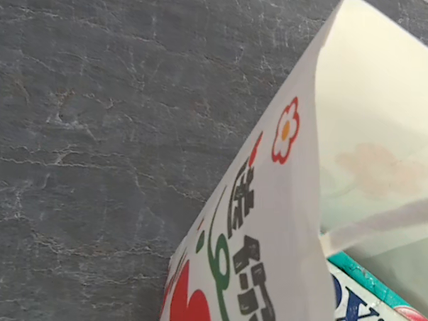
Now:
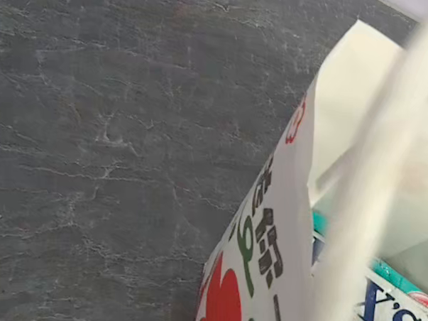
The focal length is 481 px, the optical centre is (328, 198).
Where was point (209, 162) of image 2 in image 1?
[176, 146]
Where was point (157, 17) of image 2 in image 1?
out of view
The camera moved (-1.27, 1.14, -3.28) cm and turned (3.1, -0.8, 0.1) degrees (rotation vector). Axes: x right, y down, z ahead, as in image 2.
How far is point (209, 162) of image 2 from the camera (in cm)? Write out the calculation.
Match in image 1: (176, 146)
Lens distortion: small
Corrected for the turn = (176, 146) rotated by (-3.1, 0.8, -0.1) degrees = (184, 173)
Shift in x = 184 - 209 = -25 px
Pixels from centre = 184 - 328 = -144 px
Depth = (focal length · move right - pixels from centre · move ahead) / shift = (481 · (-1.27) - (-144) · (-3.28)) / (-25) = (-610.87 - 472.32) / (-25) = -1083.19 / (-25) = 43.3 cm
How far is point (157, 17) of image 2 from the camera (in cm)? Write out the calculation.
Match in image 1: out of view, so can't triangulate
Estimated depth ≈ 46.6 cm
